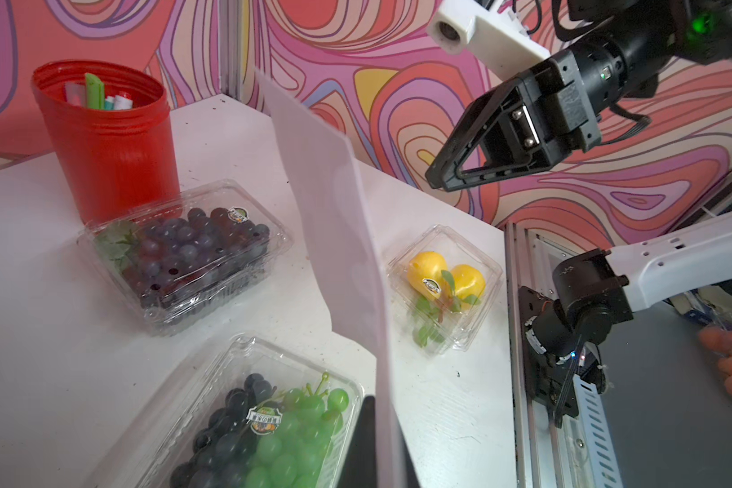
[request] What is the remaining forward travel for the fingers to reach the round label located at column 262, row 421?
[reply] approx. 3.3in
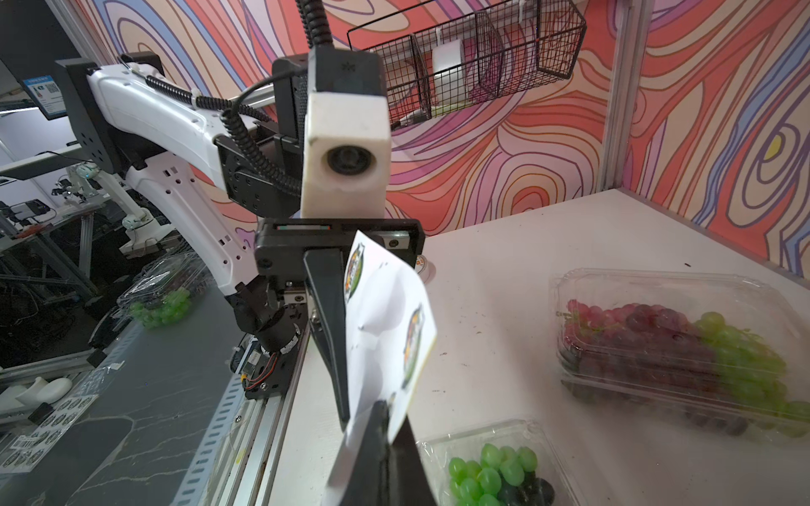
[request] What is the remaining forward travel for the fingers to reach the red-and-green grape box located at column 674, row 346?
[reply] approx. 6.4in
